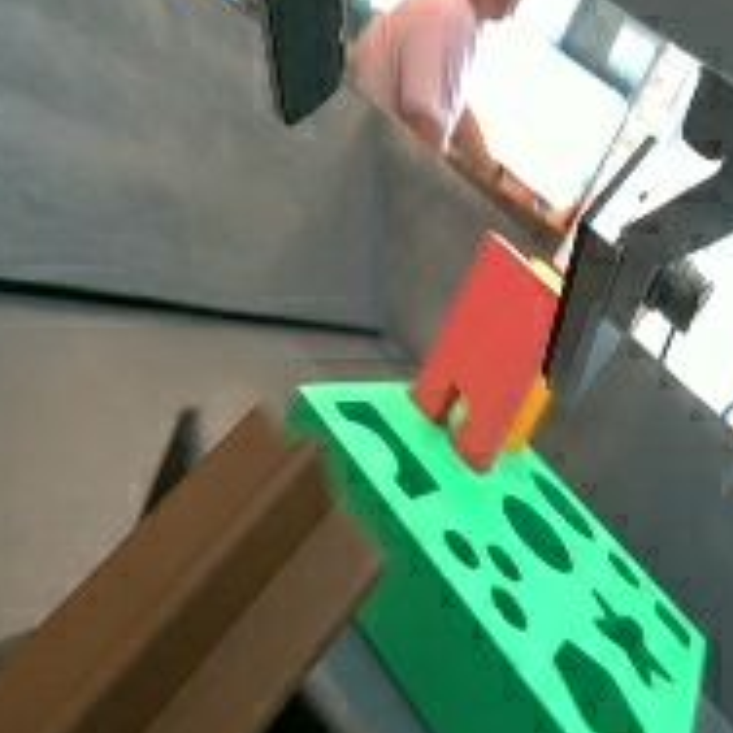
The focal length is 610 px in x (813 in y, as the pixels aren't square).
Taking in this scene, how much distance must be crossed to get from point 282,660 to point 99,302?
282 mm

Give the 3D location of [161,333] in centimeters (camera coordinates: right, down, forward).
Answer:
(-13.1, -1.6, 39.6)

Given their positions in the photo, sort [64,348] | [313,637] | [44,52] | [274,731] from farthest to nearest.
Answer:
1. [44,52]
2. [64,348]
3. [274,731]
4. [313,637]

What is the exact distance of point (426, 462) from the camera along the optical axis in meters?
0.359

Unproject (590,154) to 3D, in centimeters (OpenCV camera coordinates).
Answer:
(91.6, -65.2, 240.8)

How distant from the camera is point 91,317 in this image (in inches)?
14.24

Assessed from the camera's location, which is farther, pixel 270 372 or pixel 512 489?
pixel 270 372

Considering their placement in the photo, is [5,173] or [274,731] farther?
[5,173]

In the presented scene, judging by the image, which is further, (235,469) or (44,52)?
(44,52)

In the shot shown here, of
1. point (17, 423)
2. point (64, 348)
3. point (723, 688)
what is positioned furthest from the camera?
point (723, 688)

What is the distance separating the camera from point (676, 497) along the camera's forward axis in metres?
0.515

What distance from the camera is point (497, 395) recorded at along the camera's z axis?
384mm

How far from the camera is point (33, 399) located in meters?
0.291

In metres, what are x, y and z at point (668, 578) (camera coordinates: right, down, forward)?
(0.258, 0.136, 0.510)

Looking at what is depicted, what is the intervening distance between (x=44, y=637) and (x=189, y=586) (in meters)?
0.041

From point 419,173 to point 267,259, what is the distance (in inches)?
8.94

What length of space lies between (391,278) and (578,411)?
222mm

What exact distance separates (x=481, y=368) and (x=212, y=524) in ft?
0.835

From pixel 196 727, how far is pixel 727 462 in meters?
0.496

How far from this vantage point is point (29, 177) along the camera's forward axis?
344 millimetres

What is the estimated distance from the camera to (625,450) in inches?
21.15

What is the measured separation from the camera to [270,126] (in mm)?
530

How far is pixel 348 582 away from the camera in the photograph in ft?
0.523
